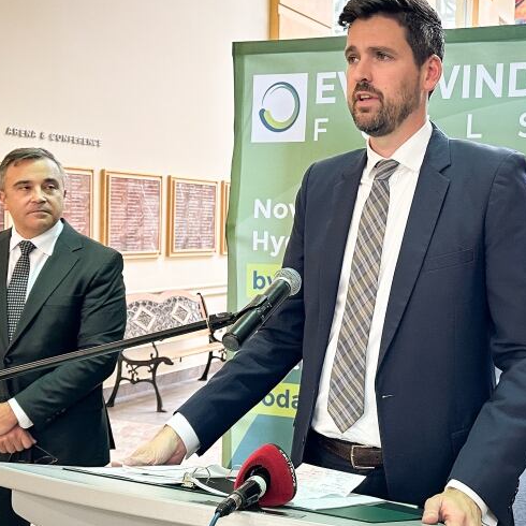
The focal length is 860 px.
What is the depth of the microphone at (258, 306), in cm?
144.2
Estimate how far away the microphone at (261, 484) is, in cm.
113.0
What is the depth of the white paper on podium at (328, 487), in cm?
132.4
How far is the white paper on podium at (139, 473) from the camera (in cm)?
127.1
